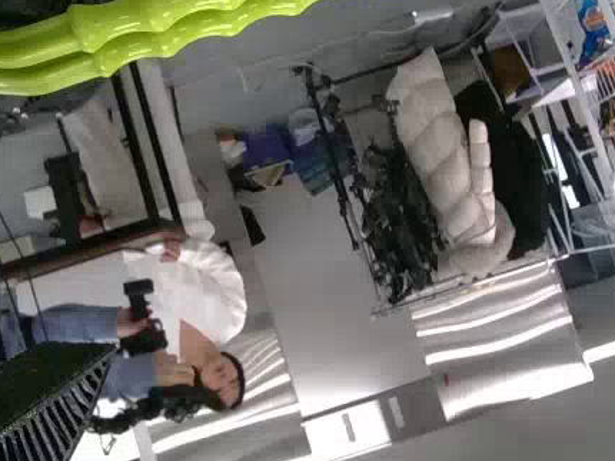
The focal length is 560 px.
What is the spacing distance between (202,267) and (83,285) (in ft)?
1.56

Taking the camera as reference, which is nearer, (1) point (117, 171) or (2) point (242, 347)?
(1) point (117, 171)

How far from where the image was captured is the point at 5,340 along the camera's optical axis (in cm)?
119.2

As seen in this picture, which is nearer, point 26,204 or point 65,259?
point 65,259

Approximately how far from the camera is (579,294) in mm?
7906

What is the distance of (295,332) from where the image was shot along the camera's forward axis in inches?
198.69

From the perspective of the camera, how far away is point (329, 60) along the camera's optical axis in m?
3.36

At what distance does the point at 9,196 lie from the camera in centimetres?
411.0

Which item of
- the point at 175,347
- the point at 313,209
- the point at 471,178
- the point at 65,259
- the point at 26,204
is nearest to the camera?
the point at 65,259

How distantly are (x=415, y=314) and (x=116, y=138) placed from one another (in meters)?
2.26

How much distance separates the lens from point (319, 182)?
4.49m

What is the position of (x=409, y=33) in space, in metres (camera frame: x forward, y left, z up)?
(3.279, -0.606, 1.167)

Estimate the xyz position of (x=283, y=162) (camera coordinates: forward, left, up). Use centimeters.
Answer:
(435.2, 18.2, 52.9)

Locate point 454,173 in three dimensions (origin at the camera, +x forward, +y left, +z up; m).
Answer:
(3.232, -0.847, 0.328)

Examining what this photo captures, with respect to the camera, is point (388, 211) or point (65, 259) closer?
point (65, 259)

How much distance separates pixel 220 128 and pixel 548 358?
106.99 inches

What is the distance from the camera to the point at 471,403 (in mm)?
3771

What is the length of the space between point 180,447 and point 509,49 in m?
3.49

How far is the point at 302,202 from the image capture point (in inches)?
197.24

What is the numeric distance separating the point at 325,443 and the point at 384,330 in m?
1.37

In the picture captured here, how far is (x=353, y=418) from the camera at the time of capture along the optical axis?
3788 millimetres

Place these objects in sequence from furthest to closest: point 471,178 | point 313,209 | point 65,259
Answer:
point 313,209 → point 471,178 → point 65,259

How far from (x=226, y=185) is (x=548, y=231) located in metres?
2.14
